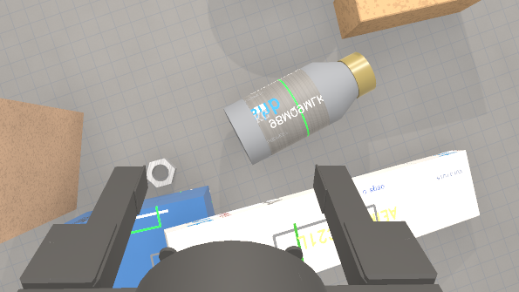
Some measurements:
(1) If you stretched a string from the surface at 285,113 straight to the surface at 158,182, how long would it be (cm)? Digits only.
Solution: 11
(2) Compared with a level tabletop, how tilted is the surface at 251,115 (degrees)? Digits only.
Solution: 22
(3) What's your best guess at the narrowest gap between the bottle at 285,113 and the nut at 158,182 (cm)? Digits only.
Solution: 5
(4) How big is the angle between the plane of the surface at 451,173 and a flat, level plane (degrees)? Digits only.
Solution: 16
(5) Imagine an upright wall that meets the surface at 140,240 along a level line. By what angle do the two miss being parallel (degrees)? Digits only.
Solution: 90
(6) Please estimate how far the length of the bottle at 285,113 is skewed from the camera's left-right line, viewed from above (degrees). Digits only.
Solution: 28
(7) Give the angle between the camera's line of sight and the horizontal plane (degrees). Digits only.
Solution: 86
